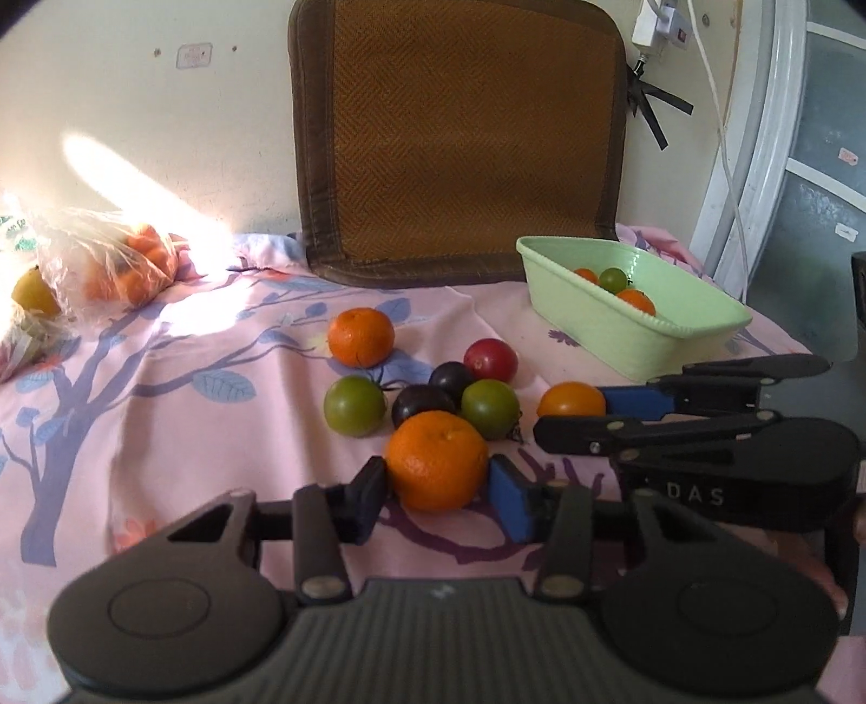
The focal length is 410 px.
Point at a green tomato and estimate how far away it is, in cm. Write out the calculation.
Pixel: (356, 404)
Opposite edges: (324, 400), (385, 412)
Size in pixels = sqrt((385 - 324)^2 + (412 - 400)^2) = 62 px
Actual size: about 2.8 cm
Depth = focal length * actual size / size in pixels = 410 * 2.8 / 62 = 18.5 cm
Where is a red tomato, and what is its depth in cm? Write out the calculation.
Pixel: (488, 358)
Opposite edges: (464, 356), (517, 363)
Size in pixels = sqrt((517 - 464)^2 + (363 - 356)^2) = 53 px
Actual size: about 2.9 cm
Depth = focal length * actual size / size in pixels = 410 * 2.9 / 53 = 22.4 cm
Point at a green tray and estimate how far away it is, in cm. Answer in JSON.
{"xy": [621, 343], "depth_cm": 24.4}
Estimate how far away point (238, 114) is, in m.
0.28
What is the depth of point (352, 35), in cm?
25.7
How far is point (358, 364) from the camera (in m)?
0.22
